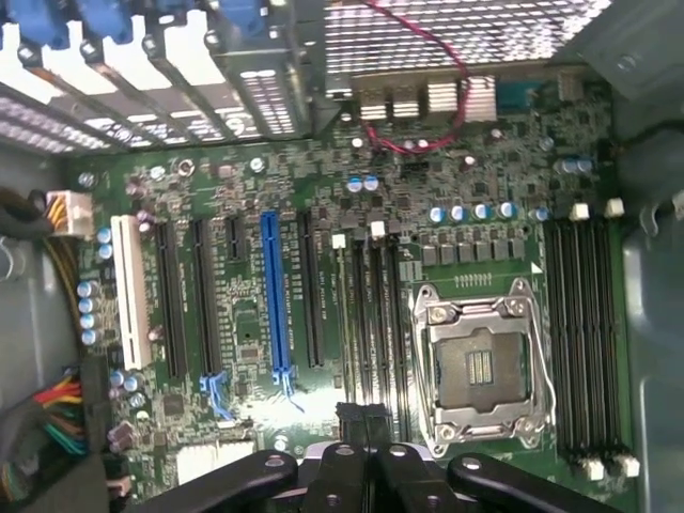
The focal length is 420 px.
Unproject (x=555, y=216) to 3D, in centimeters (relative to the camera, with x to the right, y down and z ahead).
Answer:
(12.1, -2.6, 23.7)

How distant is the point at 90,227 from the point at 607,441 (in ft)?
1.08

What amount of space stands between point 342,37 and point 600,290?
0.20 m

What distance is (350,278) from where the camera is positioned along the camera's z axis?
0.809ft

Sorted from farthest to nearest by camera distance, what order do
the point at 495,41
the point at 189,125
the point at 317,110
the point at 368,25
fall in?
1. the point at 317,110
2. the point at 189,125
3. the point at 495,41
4. the point at 368,25

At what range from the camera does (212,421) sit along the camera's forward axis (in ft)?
0.82

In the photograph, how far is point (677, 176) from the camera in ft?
0.68

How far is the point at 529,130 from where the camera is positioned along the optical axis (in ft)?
0.81

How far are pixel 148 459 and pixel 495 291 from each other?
0.23m

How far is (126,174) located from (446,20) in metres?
0.19

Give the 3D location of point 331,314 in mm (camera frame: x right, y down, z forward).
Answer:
(-5, 31, 248)

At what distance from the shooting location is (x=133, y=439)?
24.9cm

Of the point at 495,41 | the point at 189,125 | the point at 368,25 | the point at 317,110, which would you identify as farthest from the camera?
the point at 317,110

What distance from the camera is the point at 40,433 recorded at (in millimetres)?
201

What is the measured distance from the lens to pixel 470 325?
0.796 feet

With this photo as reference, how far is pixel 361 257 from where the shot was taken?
24.4 cm

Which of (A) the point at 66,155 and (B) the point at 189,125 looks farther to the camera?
(A) the point at 66,155

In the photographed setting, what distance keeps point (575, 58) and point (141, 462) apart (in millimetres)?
327

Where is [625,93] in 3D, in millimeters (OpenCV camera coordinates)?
(137, -81, 200)

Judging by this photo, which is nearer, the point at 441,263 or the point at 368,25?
the point at 368,25

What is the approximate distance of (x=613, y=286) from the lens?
249 mm

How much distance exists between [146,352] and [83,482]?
2.73 inches

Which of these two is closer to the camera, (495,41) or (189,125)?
(495,41)
